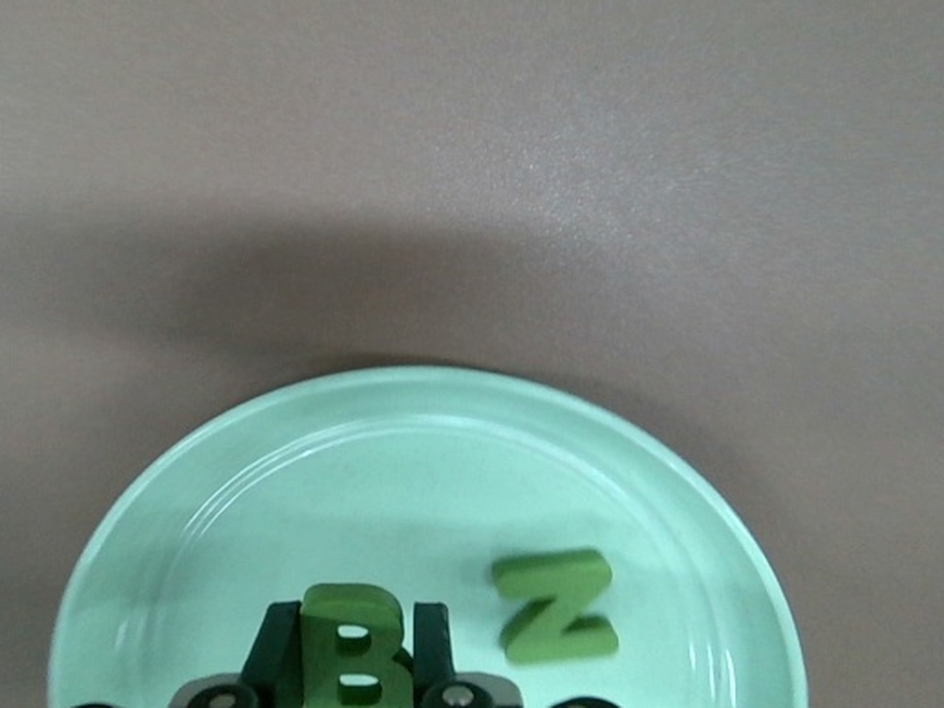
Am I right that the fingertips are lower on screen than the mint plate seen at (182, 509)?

yes

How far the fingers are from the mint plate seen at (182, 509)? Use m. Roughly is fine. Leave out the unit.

0.06

